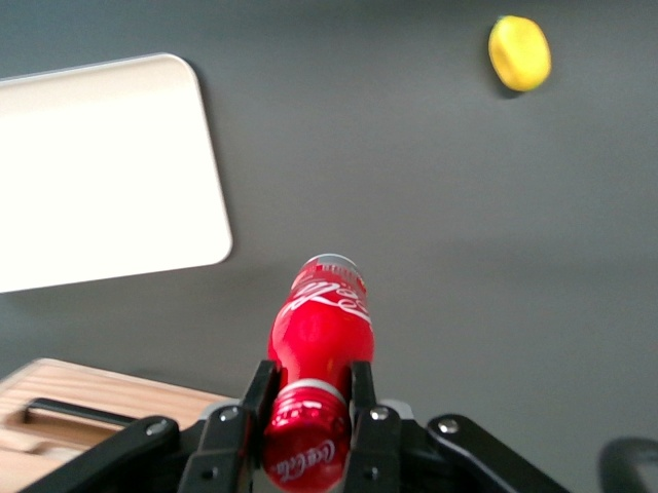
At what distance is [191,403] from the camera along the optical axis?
1.863ft

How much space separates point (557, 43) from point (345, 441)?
0.533 m

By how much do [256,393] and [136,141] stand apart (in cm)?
47.3

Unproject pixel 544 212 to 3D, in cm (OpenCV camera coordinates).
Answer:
(27.8, -4.6, 52.0)

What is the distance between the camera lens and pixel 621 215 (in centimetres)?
52.0

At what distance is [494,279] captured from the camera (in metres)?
0.544

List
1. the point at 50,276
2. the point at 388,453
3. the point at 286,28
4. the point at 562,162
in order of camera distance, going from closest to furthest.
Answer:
the point at 388,453 < the point at 286,28 < the point at 562,162 < the point at 50,276

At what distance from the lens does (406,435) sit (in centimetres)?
10.4

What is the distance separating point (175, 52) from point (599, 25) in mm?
507

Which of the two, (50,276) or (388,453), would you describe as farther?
(50,276)

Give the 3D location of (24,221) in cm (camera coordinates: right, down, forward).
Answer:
(-41.5, -3.5, 52.6)

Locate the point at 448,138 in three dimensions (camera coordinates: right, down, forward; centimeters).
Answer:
(14.5, -13.7, 49.7)

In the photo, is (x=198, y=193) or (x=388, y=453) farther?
(x=198, y=193)

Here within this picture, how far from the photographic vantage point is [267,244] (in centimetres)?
53.4

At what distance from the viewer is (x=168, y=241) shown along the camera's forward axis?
0.532 meters

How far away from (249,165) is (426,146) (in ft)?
0.742

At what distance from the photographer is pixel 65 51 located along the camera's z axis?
475mm

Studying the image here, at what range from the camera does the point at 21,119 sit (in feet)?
1.616

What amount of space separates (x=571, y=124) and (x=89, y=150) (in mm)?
610

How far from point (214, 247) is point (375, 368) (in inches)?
11.35

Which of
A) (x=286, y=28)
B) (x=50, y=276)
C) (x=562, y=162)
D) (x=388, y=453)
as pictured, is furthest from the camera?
(x=50, y=276)

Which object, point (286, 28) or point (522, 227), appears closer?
point (286, 28)

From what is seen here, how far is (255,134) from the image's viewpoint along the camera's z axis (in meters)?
0.498
